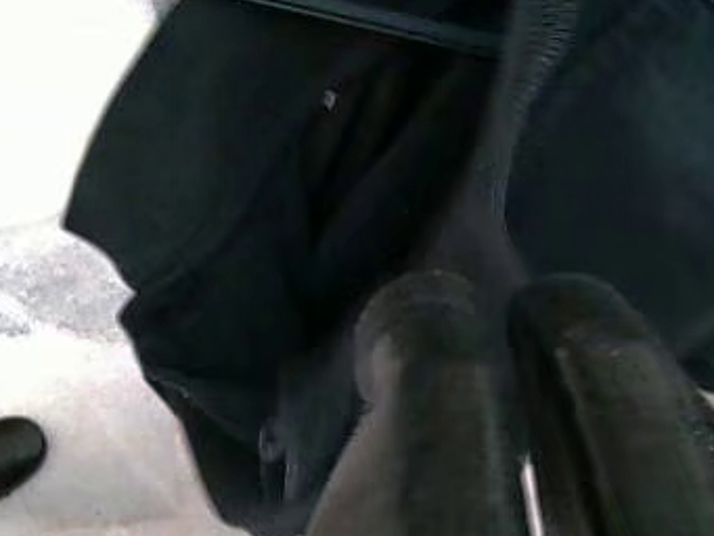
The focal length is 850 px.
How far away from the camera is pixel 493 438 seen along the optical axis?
0.213 feet

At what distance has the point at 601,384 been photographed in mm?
68

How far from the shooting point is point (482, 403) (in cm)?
6.9

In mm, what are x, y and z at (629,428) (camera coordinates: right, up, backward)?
(21, -12, -64)

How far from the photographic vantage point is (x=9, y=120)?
2.915 ft

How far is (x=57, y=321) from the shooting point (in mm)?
825

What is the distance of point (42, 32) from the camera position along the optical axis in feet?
3.04

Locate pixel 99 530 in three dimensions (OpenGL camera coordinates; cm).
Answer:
(-22.9, -23.5, -75.8)

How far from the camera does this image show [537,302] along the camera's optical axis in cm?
8.5

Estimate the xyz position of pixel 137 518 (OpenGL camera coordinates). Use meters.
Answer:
(-0.200, -0.229, -0.773)

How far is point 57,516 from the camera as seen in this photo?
0.75 m

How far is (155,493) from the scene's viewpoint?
0.79 metres
